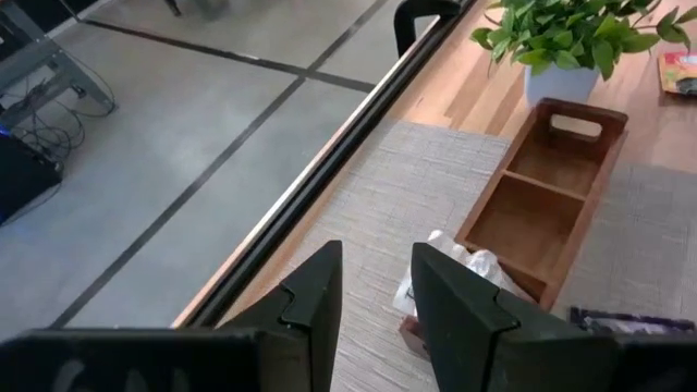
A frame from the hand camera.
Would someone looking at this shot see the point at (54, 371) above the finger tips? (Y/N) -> N
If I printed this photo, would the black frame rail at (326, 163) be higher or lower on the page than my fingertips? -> higher
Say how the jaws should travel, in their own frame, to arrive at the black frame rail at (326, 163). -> 4.0 centimetres to the left, 4.7 centimetres down and 30.8 centimetres forward
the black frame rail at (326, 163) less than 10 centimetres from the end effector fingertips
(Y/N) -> N
